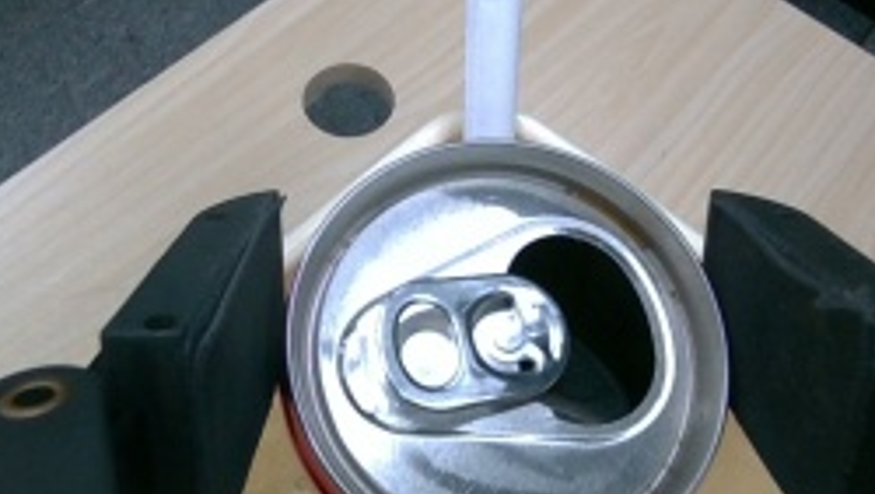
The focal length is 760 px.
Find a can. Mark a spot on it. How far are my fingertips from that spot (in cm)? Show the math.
Where the fingertips would meet: pixel (501, 247), depth: about 11.4 cm
Can: pixel (505, 376), depth: about 8.7 cm
Ahead = object depth - fingertip depth = 8.7 - 11.4 = -2.7 cm
Right of the fingertips: about -0.2 cm
Down from the fingertips: about 1.3 cm
Straight-line distance = sqrt(ahead^2 + right^2 + down^2) = sqrt((-2.7)^2 + (-0.2)^2 + 1.3^2) = 3.0 cm
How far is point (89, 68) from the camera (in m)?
1.184
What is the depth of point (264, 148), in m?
0.393
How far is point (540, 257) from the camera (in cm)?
9.9
